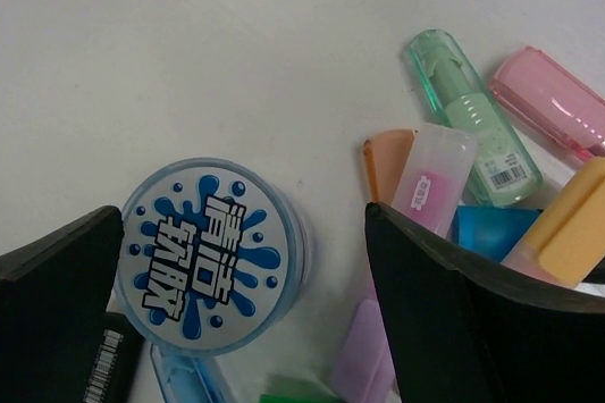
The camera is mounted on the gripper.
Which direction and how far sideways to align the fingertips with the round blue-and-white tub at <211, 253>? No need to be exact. I'd say 1 cm left.
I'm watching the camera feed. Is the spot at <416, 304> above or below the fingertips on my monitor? The spot at <416, 304> appears below the fingertips in the picture.
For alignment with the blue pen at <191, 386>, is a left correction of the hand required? yes
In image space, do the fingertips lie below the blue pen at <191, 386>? No.
